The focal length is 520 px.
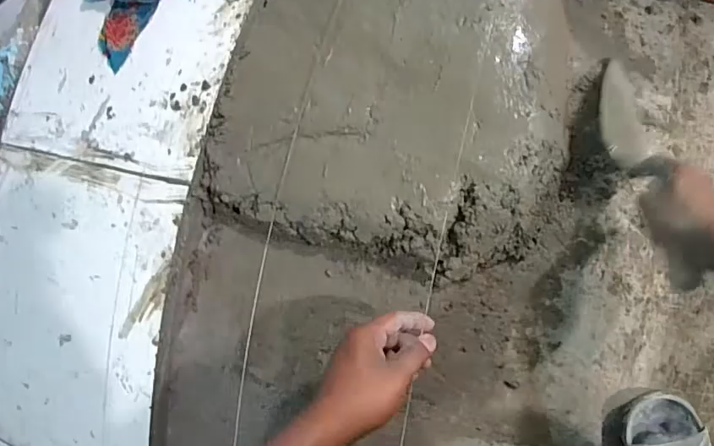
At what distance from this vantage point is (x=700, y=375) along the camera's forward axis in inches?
20.39

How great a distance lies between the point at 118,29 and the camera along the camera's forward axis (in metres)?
0.599

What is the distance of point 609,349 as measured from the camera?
540 mm

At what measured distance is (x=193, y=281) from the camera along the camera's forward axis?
608 millimetres

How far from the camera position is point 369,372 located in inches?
16.02

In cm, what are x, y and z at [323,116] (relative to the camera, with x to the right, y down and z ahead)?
(-3.9, -11.6, 57.0)

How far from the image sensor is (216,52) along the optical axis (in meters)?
0.585

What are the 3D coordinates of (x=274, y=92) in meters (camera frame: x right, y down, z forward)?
(-0.099, -0.148, 0.584)

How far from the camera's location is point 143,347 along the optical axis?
55.4cm

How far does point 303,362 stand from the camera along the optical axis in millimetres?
582

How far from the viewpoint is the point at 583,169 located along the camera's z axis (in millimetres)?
567

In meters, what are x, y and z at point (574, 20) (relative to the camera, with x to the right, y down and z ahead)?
(0.259, -0.262, 0.581)
